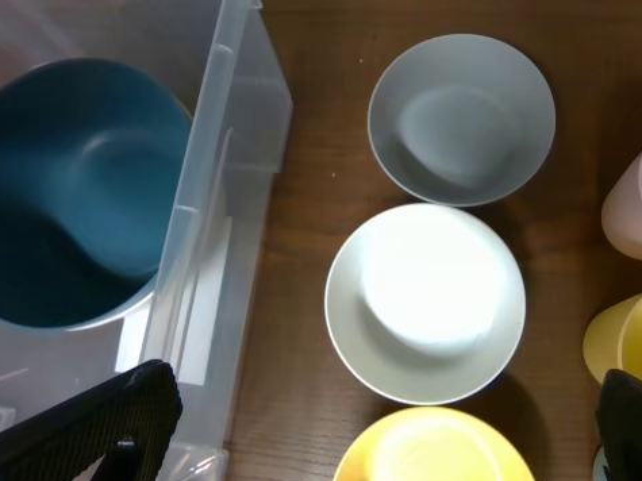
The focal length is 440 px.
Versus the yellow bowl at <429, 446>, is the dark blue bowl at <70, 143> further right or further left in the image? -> Left.
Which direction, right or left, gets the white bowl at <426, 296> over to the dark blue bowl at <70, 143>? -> Left.
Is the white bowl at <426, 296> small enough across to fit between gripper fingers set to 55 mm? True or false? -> False.
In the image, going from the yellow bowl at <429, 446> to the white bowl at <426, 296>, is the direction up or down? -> Up.
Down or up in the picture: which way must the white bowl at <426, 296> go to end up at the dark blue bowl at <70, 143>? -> Up.
